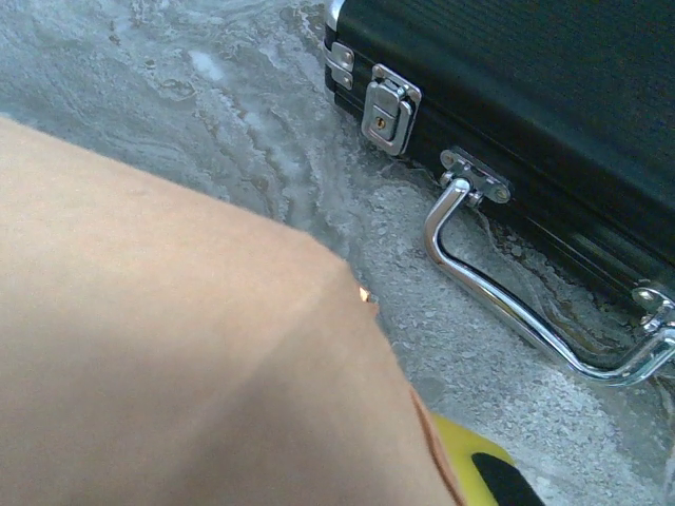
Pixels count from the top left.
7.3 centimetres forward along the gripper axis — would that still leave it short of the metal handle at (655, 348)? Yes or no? no
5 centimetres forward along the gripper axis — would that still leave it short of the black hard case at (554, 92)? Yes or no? yes
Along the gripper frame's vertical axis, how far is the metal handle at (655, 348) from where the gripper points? down by 2.4 centimetres
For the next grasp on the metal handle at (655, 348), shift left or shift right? right
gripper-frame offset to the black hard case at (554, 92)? right by 8.1 centimetres, up by 6.1 centimetres and forward by 9.7 centimetres
